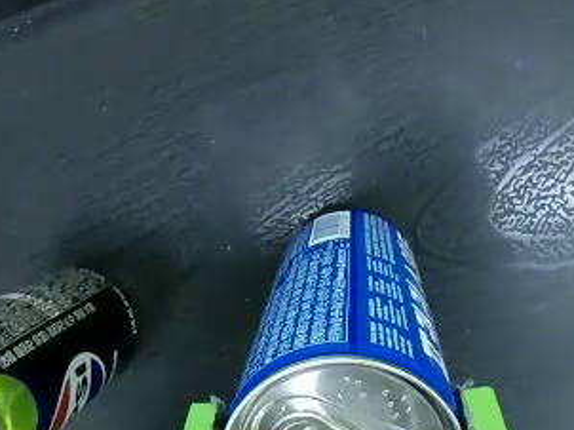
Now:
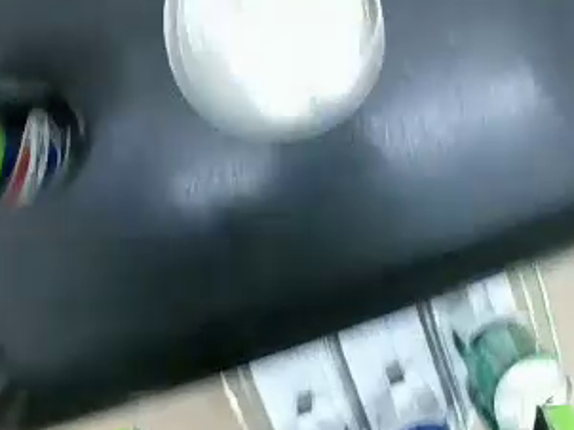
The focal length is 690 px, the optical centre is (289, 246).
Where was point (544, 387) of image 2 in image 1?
out of view
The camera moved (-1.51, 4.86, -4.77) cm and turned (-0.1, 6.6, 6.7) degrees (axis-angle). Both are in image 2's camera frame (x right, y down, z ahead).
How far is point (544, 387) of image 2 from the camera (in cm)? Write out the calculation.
Same point in image 1: out of view, so can't triangulate
Depth ≈ 38.9 cm
